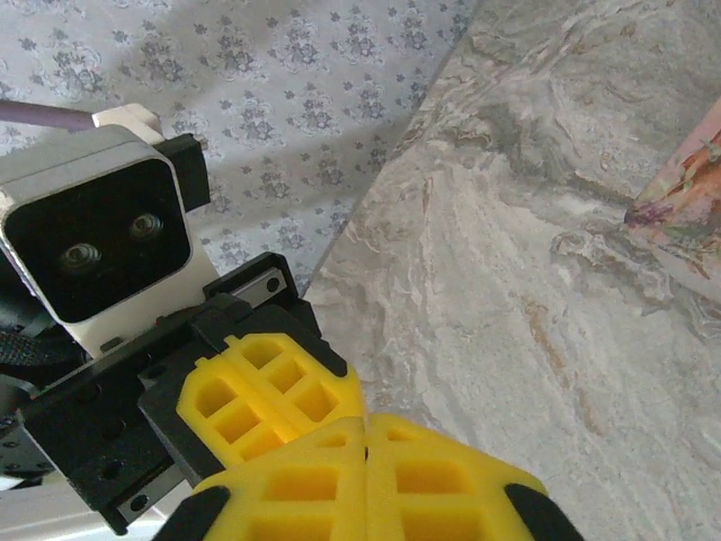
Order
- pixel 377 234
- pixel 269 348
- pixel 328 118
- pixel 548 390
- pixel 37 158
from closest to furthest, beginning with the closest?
pixel 37 158, pixel 269 348, pixel 548 390, pixel 377 234, pixel 328 118

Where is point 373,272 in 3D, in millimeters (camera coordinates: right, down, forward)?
(14, 1, 550)

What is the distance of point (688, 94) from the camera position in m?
0.341

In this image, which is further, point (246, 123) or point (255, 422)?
point (246, 123)

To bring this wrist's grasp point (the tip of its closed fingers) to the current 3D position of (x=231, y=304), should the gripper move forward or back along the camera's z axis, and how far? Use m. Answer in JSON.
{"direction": "forward", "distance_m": 0.058}

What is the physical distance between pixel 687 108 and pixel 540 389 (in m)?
0.246

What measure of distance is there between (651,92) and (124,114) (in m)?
0.403

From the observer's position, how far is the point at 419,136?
58.1 cm

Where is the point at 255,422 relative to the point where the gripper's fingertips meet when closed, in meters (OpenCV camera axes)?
(-0.031, 0.007, 0.029)

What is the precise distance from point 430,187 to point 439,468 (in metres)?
0.480

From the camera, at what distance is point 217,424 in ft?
0.387

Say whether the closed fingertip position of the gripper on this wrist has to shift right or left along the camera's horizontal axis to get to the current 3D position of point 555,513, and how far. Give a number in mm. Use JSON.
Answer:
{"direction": "right", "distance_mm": 24}

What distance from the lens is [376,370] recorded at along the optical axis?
1.583ft

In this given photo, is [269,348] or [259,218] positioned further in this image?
[259,218]

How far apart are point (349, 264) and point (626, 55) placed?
374mm

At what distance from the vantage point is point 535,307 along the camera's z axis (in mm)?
372

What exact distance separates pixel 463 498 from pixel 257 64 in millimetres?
598

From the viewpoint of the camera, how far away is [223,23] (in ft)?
1.716

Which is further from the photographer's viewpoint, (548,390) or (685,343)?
(548,390)

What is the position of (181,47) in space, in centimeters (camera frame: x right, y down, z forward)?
(-21.2, -26.3, 51.4)

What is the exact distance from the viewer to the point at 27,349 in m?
0.184

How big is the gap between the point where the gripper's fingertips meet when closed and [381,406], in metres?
0.381

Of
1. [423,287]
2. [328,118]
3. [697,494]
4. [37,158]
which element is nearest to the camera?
[37,158]

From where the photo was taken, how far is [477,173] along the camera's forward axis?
480 millimetres

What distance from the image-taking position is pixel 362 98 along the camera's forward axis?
2.102 ft

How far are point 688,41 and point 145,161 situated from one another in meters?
0.435

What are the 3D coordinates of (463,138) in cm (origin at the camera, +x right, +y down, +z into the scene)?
(12.0, -15.7, 51.9)
